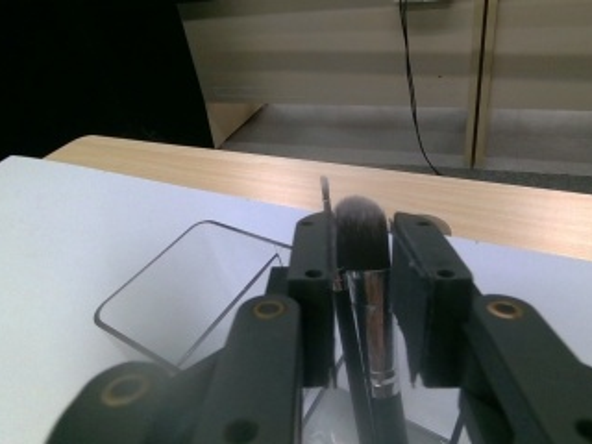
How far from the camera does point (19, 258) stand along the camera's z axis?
37.0 cm

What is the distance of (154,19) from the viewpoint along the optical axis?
1154 millimetres

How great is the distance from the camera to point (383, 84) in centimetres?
137.9

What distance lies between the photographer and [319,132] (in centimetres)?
188.2

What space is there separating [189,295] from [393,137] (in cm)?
159.3

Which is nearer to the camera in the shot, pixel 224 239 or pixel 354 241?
pixel 354 241

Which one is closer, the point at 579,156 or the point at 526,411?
the point at 526,411

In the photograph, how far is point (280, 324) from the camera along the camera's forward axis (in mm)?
67

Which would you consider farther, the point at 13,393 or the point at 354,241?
the point at 13,393

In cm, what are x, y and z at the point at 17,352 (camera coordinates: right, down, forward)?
(-18.7, 8.8, 28.3)

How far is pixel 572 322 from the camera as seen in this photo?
8.37 inches

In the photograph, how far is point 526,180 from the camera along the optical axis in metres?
1.348

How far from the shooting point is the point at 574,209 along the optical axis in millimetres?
306

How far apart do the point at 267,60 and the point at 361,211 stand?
1.549 meters

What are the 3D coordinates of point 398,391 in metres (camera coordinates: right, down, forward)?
(0.032, 0.053, 0.123)

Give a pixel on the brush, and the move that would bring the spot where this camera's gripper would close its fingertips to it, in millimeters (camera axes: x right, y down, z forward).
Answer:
(365,296), offset (2, 13, 0)

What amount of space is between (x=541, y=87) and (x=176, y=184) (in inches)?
46.83

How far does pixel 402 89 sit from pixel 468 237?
1.174 m
